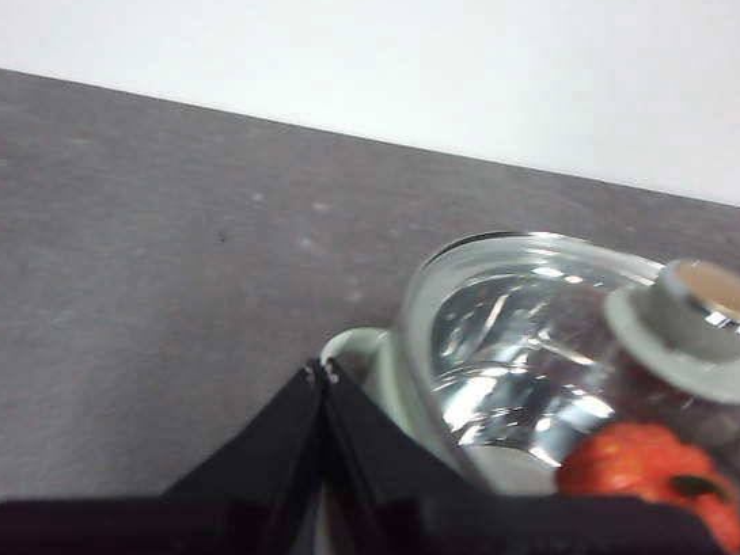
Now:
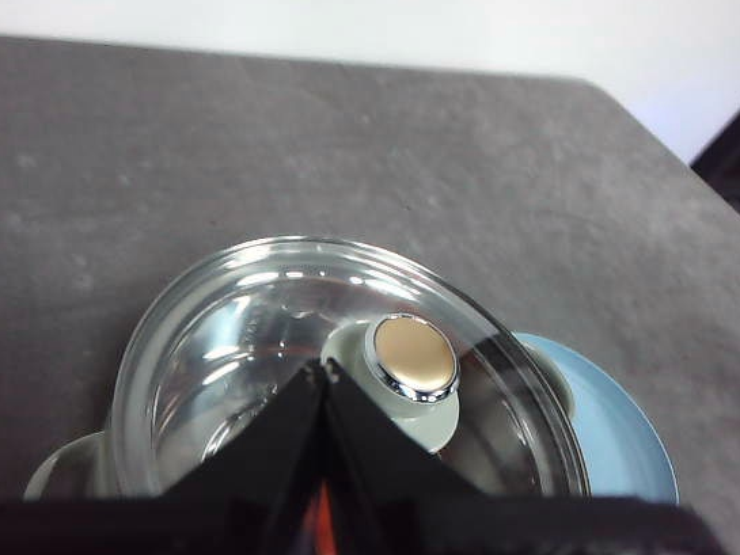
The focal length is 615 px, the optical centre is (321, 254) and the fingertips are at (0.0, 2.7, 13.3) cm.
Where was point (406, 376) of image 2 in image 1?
[722, 304]
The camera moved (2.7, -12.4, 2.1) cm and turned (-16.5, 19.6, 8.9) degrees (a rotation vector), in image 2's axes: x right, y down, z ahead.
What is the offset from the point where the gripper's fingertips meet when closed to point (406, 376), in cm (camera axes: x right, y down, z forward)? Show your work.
In image 1: (722, 304)
Lens distortion: small
With the camera's turn undone = (722, 304) rotated by (16.5, -19.6, -8.9) degrees = (465, 88)
Disparity in y = 88 − 376 = -288 px
Pixels from centre = 88 − 254 = -166 px
Depth = (focal length × move down − pixels from centre × move ahead) / disparity = (615 × (-12.4) − (-166) × 2.1) / (-288) = (-7626 − (-348.6)) / (-288) = -7277.4 / (-288) = 25.3 cm
Right of the camera = (x − centre x) × depth / focal length = (406 − 321) × 25.3 / 615 = 3.5 cm
Down from the camera = (y − centre y) × depth / focal length = (376 − 254) × 25.3 / 615 = 5.0 cm
Offset = (right, down, depth) − fingertips = (3.5, 5.0, 25.3) − (0.0, 2.7, 13.3) = (3.5, 2.3, 12.0) cm
Between the fingers? no
